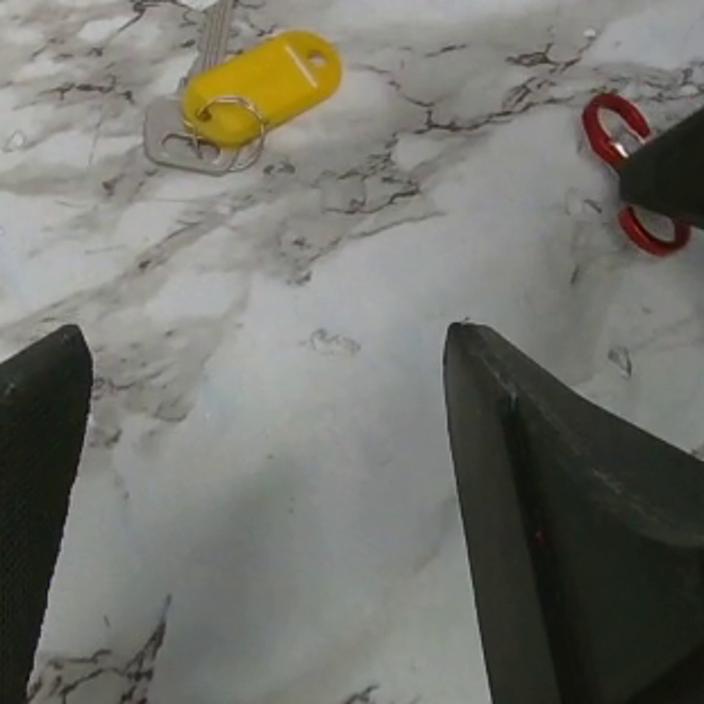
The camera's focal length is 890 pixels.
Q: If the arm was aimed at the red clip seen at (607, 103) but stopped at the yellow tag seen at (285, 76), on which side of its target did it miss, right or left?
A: left
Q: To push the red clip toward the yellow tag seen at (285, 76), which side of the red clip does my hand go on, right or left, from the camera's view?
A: right
